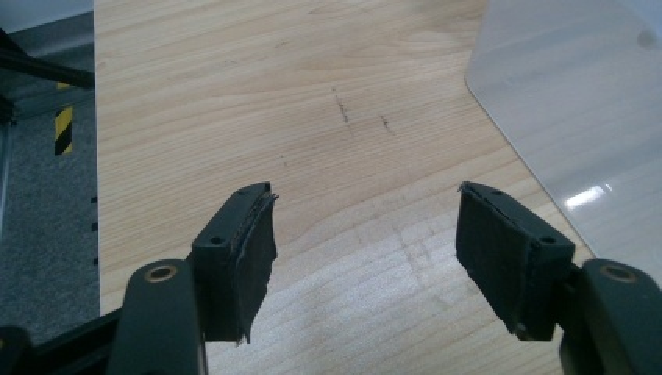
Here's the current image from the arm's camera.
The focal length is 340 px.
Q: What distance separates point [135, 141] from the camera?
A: The depth is 20.9 cm.
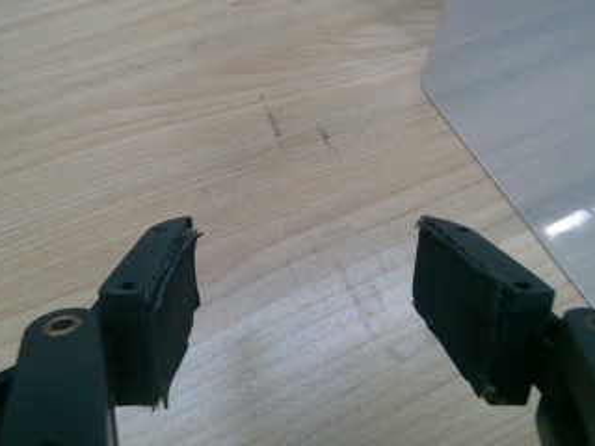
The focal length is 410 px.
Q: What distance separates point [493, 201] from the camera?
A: The depth is 18.3 cm.
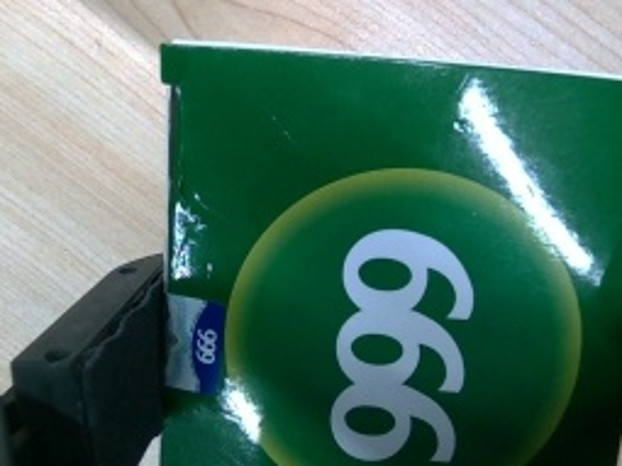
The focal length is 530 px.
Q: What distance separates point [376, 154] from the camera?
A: The depth is 7.5 cm.
